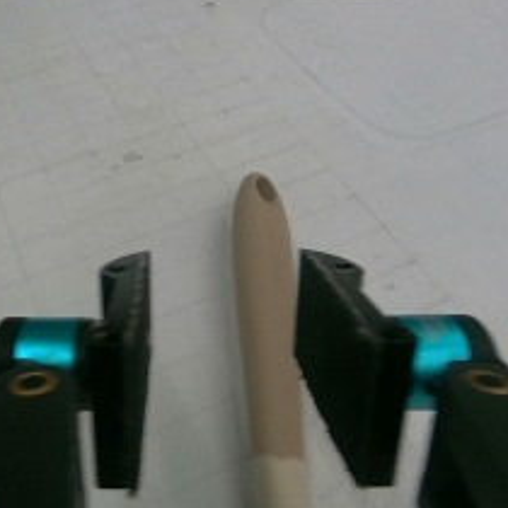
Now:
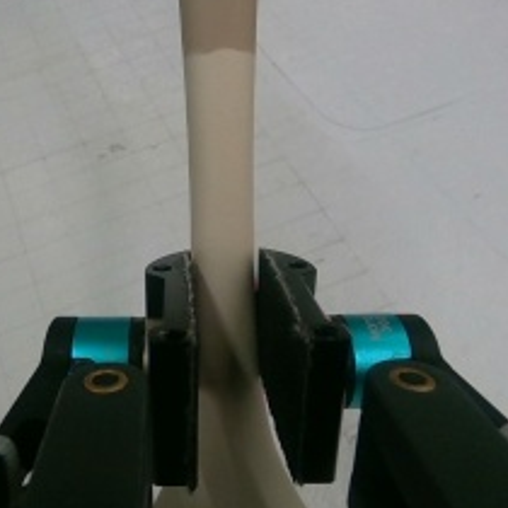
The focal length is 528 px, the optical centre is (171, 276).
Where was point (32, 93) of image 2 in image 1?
[29, 97]
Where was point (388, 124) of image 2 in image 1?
[442, 133]
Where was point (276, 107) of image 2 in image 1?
[314, 114]
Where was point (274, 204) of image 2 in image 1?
[326, 220]
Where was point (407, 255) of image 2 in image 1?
[493, 278]
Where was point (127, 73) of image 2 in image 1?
[138, 77]
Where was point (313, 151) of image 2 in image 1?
[362, 161]
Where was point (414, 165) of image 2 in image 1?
[481, 177]
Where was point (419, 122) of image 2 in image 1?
[477, 130]
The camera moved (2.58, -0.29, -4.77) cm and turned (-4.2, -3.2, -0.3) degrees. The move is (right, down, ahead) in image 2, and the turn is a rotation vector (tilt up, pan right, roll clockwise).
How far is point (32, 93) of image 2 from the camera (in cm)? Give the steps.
In image 1: (29, 97)
Lens distortion: small
Without the rotation = (29, 97) rotated by (4.2, 3.2, 0.3) degrees = (58, 55)
Parallax in y = 55 - 93 = -38 px
Pixels from centre = 55 - 276 = -221 px
Depth = (focal length · move down - pixels from centre · move ahead) / parallax = (528 · (-0.29) - (-221) · (-4.77)) / (-38) = (-153.12 - 1054.17) / (-38) = -1207.29 / (-38) = 31.8 cm
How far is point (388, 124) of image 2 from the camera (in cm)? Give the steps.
In image 1: (442, 133)
Lens distortion: small
Without the rotation = (442, 133) rotated by (4.2, 3.2, 0.3) degrees = (488, 87)
Parallax in x = 488 - 388 = 100 px
Pixels from centre = 488 - 171 = 317 px
Depth = (focal length · move right - pixels from centre · move ahead) / parallax = (528 · 2.58 - 317 · (-4.77)) / 100 = (1362.24 - (-1512.09)) / 100 = 2874.33 / 100 = 28.7 cm
